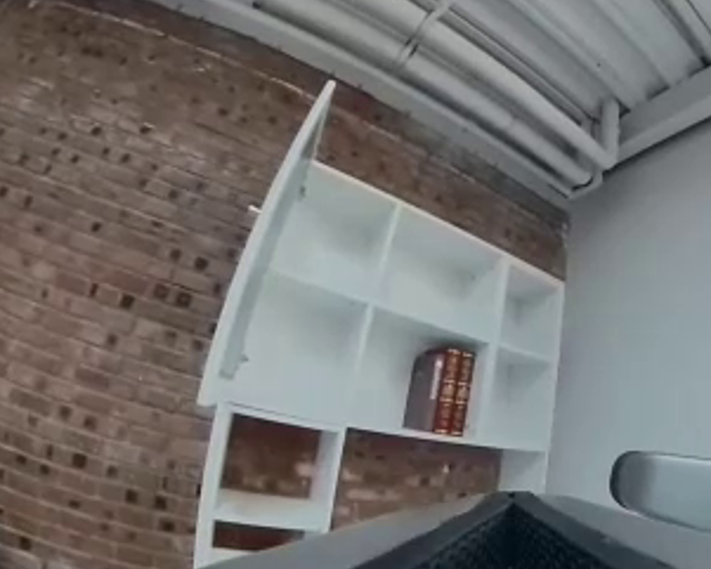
Q1. How much more depth does the spot at pixel x=577, y=119 have than the spot at pixel x=289, y=182 in inches? Answer in JSON.
A1. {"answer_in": 31.0}

Q2. How far is the spot at pixel x=556, y=119 to the spot at pixel x=414, y=253 in inches? Answer in JSON.
A2. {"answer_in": 31.1}

Q3. Of the two, the spot at pixel x=284, y=428 and the spot at pixel x=414, y=253, which is closest to the camera? Answer in JSON.
A3. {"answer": "spot at pixel x=284, y=428"}

Q4. distance from camera to the spot at pixel x=643, y=67 in inches? Answer in JSON.
A4. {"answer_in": 44.7}

Q5. In this picture, how far from the camera is the spot at pixel x=556, y=119 in inches? Answer in JSON.
A5. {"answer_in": 47.2}

Q6. Can you measure the spot at pixel x=551, y=46 to the spot at pixel x=289, y=182 in inches? Answer in JSON.
A6. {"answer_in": 55.9}

Q7. what is distance of the spot at pixel x=551, y=46 to the camera
Report lengths in inches. Answer in JSON.
A7. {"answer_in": 51.1}

